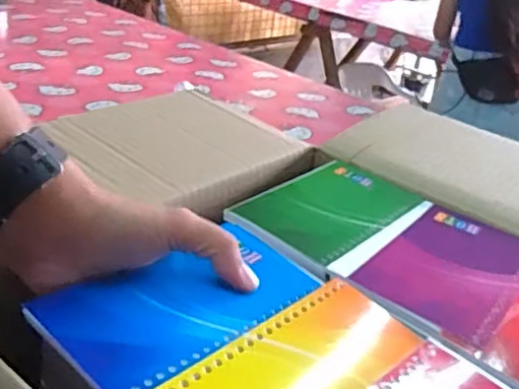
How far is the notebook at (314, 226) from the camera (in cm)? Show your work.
Opposite edges: (224, 216), (430, 203)
True span ≈ 14.0 cm
Span in the image = √((430 - 224)² + (216 - 203)²) = 206 px
Focal length ≈ 610 px
Distance from the camera = focal length × true span / span in the image = 610 × 14.0 / 206 = 41.5 cm
